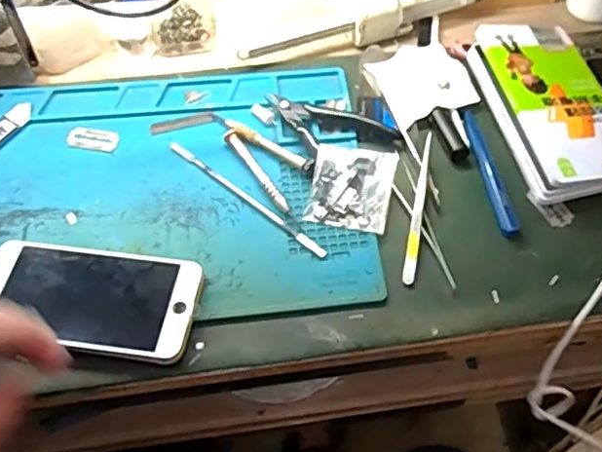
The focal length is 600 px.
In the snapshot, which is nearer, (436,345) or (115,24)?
(436,345)

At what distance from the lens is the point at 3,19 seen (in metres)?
0.518

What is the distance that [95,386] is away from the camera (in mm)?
411

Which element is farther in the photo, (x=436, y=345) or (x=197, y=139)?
(x=197, y=139)

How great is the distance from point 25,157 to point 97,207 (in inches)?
3.46

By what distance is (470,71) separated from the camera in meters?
0.566

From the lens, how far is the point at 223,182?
505mm

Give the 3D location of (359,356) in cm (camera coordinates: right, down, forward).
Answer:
(4.3, 9.4, 42.7)

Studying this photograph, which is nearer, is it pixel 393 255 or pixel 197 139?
pixel 393 255

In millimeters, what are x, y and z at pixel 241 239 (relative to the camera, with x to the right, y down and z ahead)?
(-47, 11, 474)

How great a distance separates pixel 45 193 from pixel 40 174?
0.021m

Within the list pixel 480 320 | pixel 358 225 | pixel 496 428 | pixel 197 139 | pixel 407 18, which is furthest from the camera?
pixel 496 428

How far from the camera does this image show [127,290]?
17.23 inches

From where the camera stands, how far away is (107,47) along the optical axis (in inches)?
23.74

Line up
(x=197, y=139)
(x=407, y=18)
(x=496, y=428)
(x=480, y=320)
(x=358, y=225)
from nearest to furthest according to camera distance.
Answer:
(x=480, y=320)
(x=358, y=225)
(x=197, y=139)
(x=407, y=18)
(x=496, y=428)

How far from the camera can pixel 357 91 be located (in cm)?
56.2

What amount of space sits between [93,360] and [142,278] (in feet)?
0.224

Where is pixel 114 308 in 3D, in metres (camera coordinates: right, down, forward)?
(-0.132, 0.059, 0.430)

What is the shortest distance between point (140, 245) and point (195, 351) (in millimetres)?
99

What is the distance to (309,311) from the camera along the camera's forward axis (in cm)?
43.9

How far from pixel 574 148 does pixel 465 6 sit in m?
0.210

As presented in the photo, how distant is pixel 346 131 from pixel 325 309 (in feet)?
0.575

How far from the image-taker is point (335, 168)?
49.2cm
